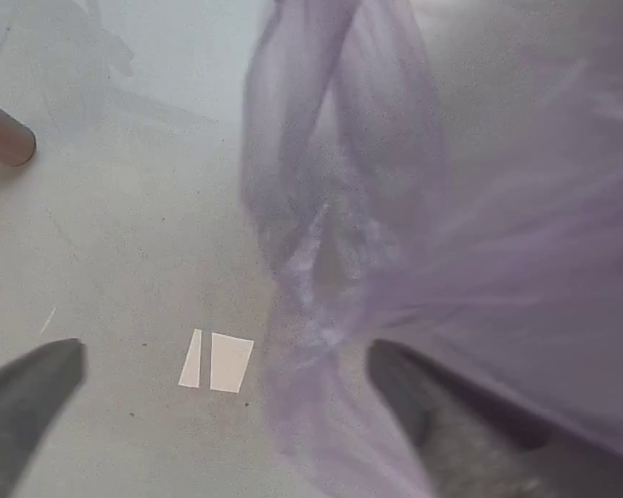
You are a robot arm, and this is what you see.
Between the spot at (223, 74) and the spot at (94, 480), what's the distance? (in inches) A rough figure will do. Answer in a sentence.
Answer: The distance is about 12 inches.
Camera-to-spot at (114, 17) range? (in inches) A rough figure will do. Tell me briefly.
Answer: Around 8 inches.
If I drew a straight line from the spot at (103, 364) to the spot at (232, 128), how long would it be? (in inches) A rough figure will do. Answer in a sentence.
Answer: I get 7 inches.
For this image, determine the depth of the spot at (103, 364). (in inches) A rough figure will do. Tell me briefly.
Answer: Somewhere near 9 inches.
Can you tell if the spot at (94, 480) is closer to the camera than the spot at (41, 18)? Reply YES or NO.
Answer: NO.
